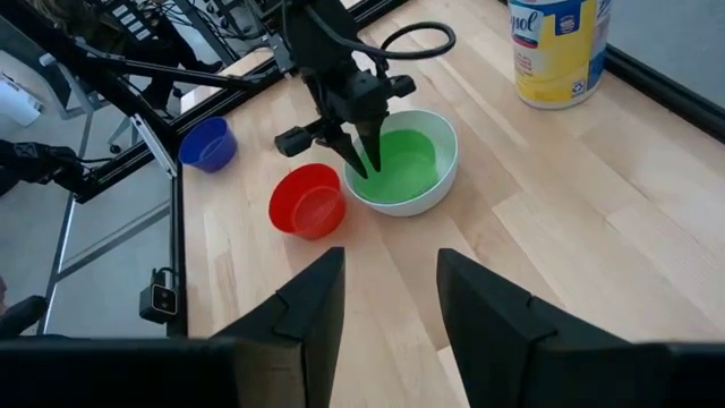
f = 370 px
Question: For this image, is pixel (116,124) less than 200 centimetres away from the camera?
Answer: No.

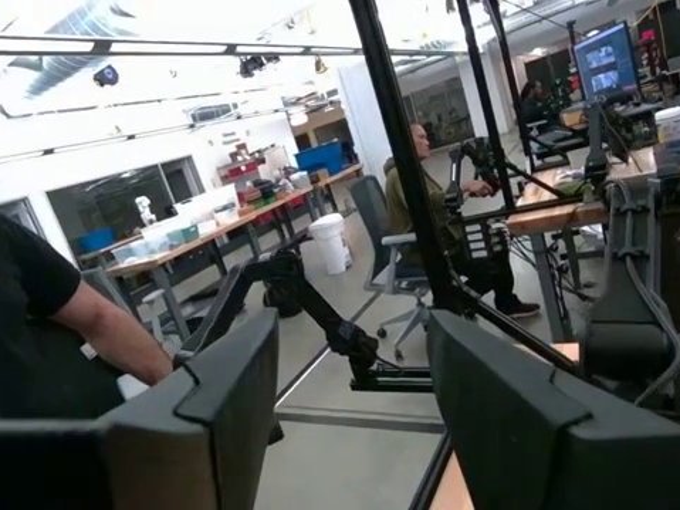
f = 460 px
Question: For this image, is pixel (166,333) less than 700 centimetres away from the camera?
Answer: Yes.

